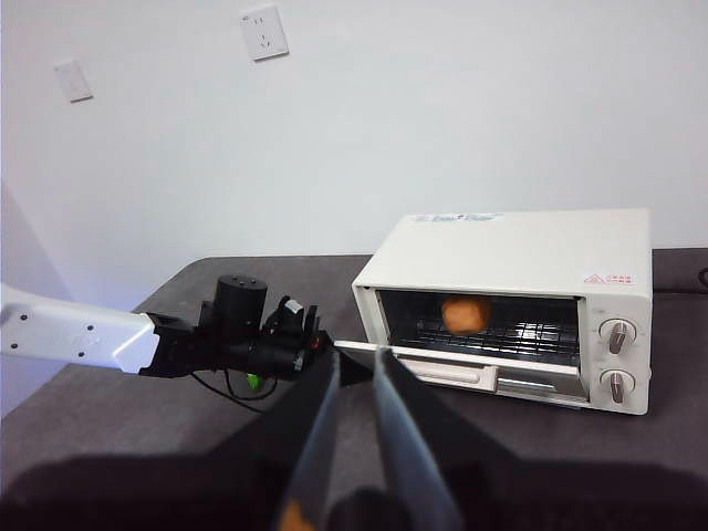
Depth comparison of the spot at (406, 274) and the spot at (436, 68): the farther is the spot at (436, 68).
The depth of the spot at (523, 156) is 0.935m.
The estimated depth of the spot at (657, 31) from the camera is 0.761m.
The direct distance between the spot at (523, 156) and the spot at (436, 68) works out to 0.229m.
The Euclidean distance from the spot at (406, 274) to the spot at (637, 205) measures 0.521m.
